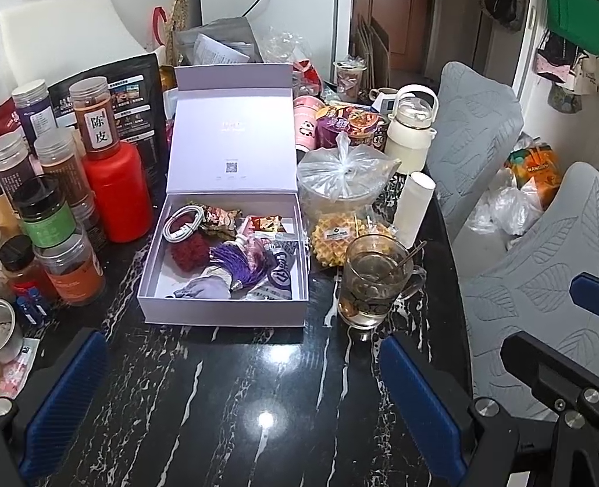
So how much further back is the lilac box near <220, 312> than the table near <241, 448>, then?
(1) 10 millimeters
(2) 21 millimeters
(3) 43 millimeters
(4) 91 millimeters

(4) 91 millimeters

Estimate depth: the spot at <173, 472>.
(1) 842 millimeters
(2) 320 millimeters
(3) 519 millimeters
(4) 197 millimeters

(2) 320 millimeters

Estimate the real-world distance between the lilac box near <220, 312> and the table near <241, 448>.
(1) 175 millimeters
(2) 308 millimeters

(1) 175 millimeters

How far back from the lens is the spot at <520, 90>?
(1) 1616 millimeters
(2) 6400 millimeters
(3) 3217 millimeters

(1) 1616 millimeters

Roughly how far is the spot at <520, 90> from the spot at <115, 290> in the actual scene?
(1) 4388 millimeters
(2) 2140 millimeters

(2) 2140 millimeters

